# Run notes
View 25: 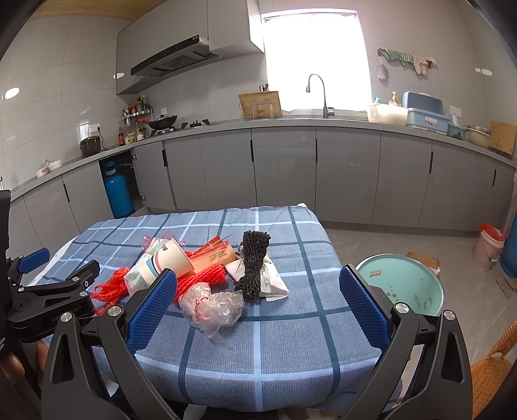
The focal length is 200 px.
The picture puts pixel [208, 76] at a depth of 165 cm.
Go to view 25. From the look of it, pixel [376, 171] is 109 cm from the camera.
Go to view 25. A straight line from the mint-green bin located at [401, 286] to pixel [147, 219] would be 81 cm long.
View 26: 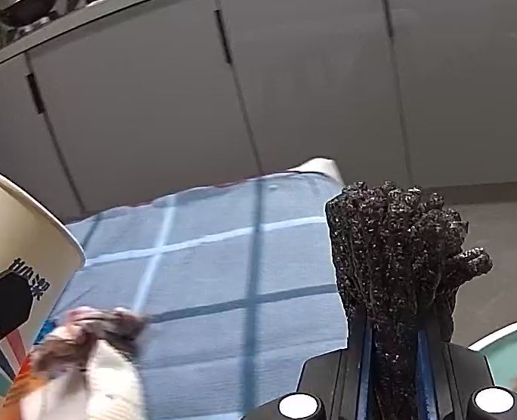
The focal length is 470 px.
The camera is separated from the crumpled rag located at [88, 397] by 26 cm.
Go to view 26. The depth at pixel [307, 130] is 123 cm.
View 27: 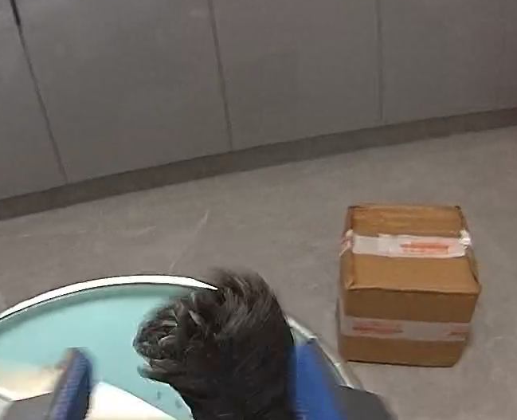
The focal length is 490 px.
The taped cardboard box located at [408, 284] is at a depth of 67 cm.
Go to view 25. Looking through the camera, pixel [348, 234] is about 131 cm away.
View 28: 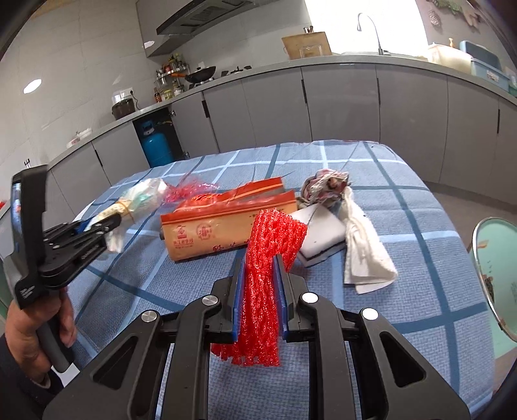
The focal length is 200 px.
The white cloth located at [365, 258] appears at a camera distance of 14 cm.
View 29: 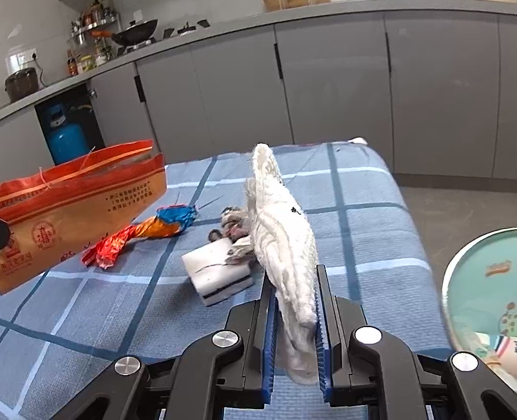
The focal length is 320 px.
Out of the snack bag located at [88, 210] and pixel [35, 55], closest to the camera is the snack bag located at [88, 210].
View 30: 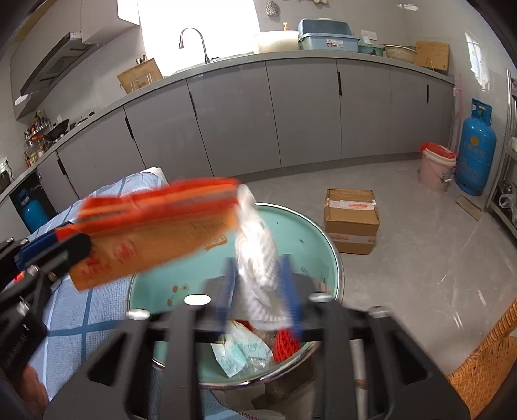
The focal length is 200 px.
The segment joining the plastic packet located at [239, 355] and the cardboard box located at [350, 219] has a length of 60 cm.
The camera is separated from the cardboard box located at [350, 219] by 65 cm.
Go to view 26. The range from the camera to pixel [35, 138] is 164 cm.
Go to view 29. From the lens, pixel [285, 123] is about 131 cm away.
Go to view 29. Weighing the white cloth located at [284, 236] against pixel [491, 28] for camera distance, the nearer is the white cloth located at [284, 236].
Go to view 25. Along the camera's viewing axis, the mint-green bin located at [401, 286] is 38 cm out.
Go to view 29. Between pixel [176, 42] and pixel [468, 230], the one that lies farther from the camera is pixel [176, 42].
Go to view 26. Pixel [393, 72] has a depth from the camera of 106 cm.
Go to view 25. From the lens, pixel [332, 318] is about 27 cm away.
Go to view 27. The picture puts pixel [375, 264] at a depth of 71 cm.
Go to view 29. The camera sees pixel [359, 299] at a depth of 25 cm.
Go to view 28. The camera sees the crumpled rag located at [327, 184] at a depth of 19 cm.
